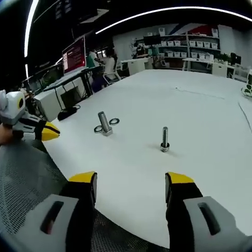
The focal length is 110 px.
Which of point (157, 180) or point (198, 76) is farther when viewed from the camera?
point (198, 76)

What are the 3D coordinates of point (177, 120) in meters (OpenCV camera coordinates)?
(0.154, -0.015, 0.304)

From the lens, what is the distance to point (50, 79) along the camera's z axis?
4032 millimetres

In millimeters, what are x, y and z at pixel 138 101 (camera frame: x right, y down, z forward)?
(54, -103, 459)

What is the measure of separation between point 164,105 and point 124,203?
351 mm

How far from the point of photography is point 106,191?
0.593ft

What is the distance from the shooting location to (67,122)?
45.5 centimetres

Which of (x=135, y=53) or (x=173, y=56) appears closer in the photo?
(x=173, y=56)

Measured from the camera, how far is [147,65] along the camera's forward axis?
344.9 cm

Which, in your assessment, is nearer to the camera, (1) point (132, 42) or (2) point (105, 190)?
(2) point (105, 190)

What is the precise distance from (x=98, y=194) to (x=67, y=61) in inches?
38.91

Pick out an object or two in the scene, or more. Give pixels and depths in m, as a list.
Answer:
- red wall screen (73, 54): 0.661 m

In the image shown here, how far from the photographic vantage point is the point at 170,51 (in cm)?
378.4

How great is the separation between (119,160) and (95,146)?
0.303ft

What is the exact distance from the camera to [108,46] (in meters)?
4.680

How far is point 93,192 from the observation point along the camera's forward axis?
0.081 meters

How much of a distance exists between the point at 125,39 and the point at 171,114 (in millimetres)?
5903

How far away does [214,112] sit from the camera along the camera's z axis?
0.966 feet
